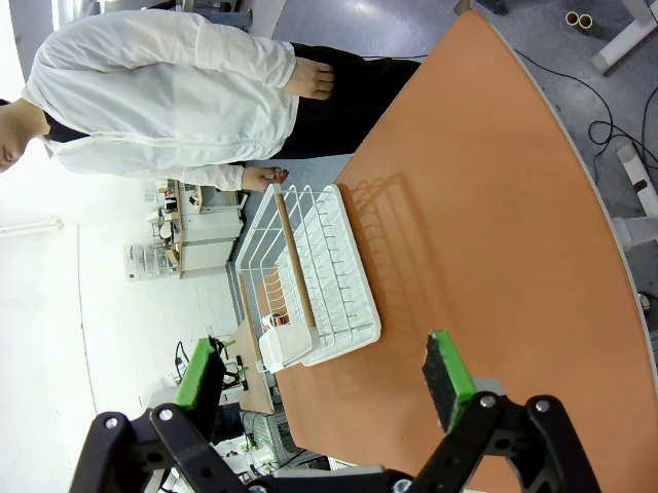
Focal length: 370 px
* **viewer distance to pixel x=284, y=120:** 75.2 cm
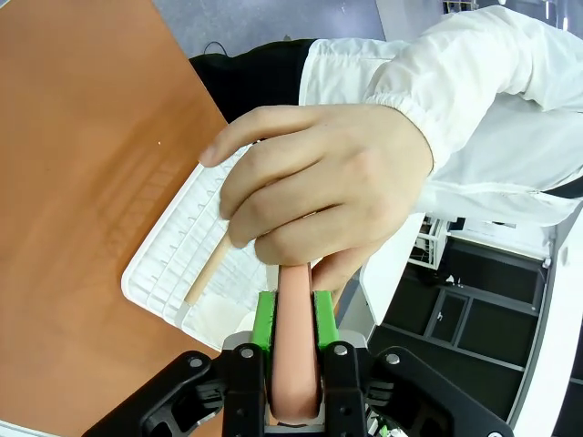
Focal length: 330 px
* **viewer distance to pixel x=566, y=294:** 348.1 cm
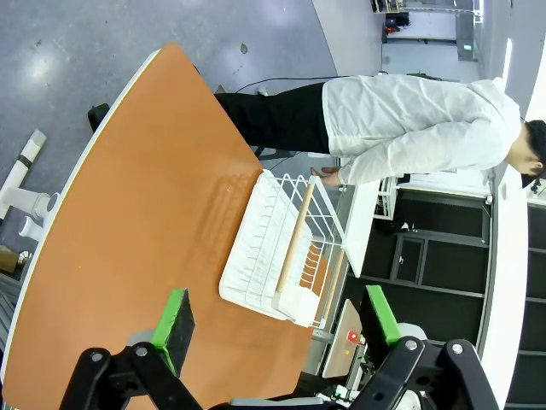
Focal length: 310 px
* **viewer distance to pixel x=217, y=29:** 164.3 cm
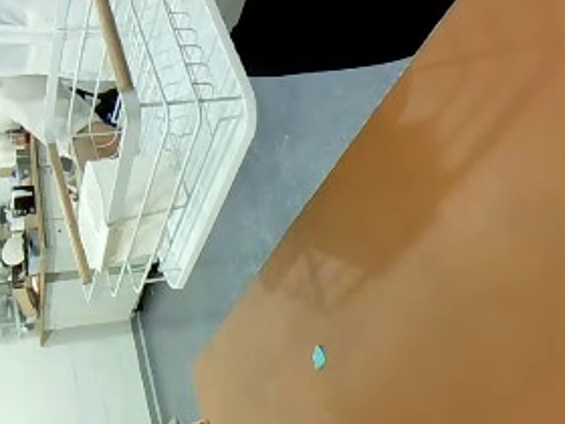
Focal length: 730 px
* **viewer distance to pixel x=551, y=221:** 48.2 cm
